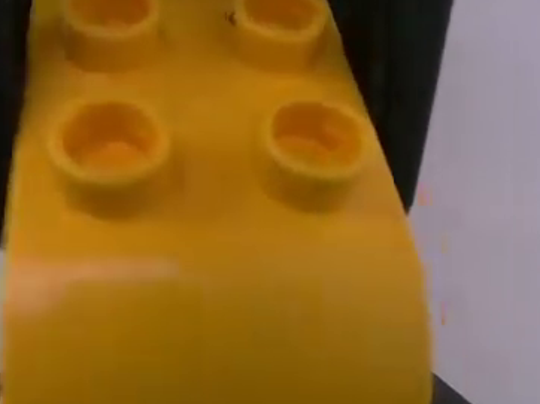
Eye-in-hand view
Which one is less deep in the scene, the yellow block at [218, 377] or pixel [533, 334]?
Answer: The yellow block at [218, 377].
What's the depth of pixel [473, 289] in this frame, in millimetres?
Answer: Around 121 mm.
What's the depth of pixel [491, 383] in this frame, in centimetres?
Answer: Around 11.0 cm.
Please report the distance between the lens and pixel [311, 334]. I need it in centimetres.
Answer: Around 4.4 cm.
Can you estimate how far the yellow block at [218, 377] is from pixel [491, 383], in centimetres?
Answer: Around 8.3 cm.
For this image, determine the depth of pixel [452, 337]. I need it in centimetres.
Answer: Around 11.5 cm.
